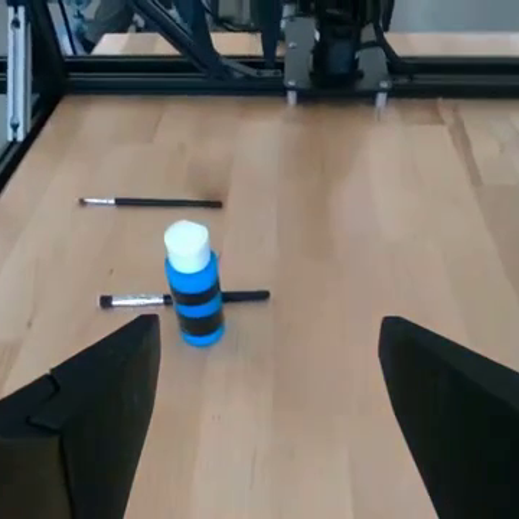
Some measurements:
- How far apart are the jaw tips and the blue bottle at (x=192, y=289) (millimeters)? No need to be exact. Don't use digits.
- one hundred ninety millimetres
